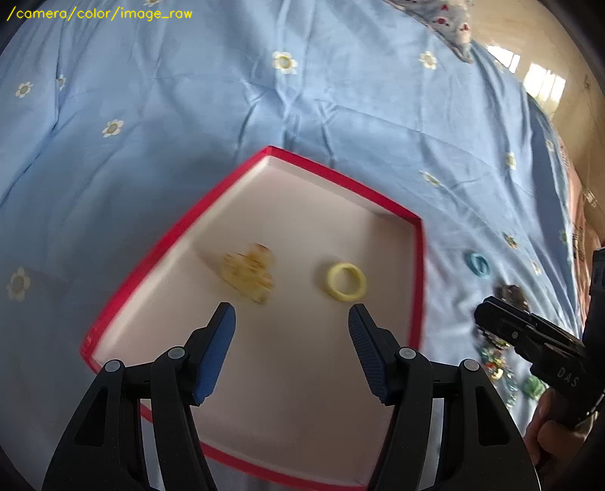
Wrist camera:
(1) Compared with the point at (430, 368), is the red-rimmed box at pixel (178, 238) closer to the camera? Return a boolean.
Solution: False
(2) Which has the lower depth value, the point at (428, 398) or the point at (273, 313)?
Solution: The point at (428, 398)
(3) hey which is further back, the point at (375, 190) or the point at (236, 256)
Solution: The point at (375, 190)
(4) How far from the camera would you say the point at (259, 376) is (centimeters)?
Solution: 14.1 centimeters
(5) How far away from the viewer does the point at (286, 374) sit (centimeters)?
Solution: 14.6 centimeters
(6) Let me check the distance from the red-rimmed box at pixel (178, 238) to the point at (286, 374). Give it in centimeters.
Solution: 13.1 centimeters
